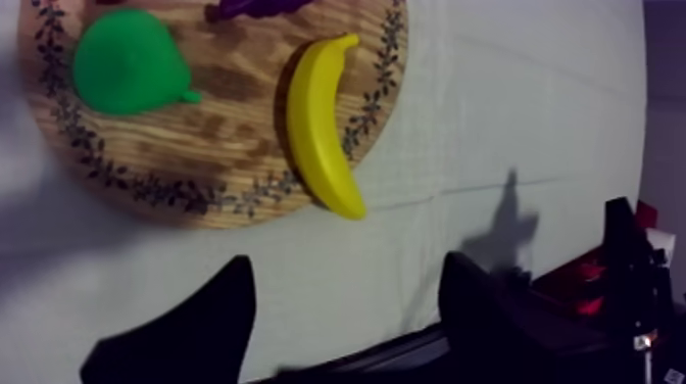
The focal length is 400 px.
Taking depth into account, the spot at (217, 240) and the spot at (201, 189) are 4 centimeters apart.
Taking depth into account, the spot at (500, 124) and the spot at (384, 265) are 23 centimeters apart.
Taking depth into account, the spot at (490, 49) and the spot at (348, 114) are 23 centimeters apart.
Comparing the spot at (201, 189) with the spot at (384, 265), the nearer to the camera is the spot at (201, 189).
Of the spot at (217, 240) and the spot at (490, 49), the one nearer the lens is the spot at (217, 240).
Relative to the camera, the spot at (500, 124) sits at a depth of 46 centimeters.
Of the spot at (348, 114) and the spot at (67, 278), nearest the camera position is the spot at (67, 278).
